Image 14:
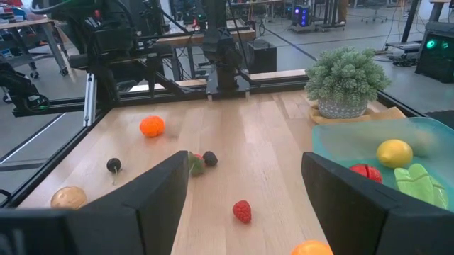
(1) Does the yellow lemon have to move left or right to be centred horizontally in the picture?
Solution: left
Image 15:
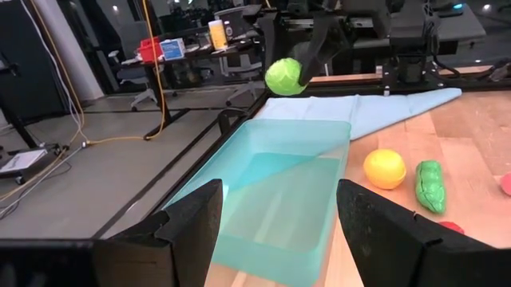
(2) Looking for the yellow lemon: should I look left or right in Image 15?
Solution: right
